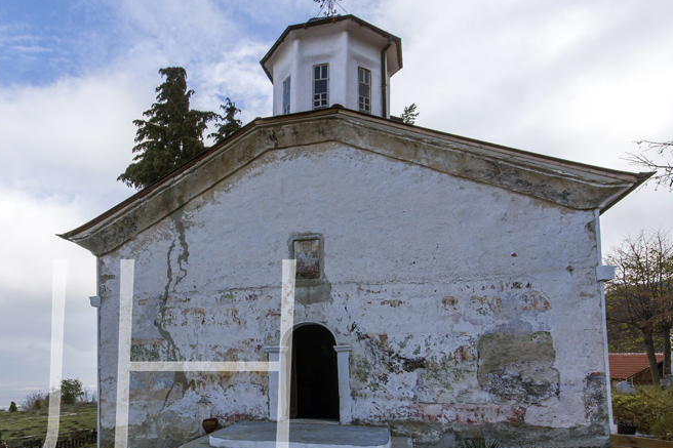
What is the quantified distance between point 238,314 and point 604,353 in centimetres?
627

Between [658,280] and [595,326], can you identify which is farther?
[658,280]

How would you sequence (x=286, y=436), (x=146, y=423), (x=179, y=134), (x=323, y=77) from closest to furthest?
(x=286, y=436) → (x=146, y=423) → (x=323, y=77) → (x=179, y=134)

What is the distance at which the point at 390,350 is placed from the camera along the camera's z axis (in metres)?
8.64

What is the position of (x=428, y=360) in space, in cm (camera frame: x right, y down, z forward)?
(155, 233, 847)

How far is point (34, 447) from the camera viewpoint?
38.7 feet

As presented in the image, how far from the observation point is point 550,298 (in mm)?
8277

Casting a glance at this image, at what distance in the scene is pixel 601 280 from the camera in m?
8.14

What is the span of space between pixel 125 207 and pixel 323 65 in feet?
20.2

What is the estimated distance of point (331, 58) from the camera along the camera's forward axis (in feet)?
42.0

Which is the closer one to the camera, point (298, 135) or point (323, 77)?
point (298, 135)

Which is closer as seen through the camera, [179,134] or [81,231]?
[81,231]

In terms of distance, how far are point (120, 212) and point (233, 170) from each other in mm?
2645

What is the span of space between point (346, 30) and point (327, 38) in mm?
507

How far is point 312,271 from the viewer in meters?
9.27

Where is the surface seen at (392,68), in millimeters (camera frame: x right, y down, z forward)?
(1532, -4392, 14240)

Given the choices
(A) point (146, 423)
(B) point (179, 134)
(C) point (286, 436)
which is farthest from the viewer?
(B) point (179, 134)

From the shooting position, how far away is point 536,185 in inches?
340

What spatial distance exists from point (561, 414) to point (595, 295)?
196cm

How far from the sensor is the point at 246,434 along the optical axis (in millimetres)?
7810

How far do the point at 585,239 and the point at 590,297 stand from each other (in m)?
0.95

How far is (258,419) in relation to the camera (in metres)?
9.02

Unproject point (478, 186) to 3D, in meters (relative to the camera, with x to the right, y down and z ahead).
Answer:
(2.46, -0.66, 8.86)
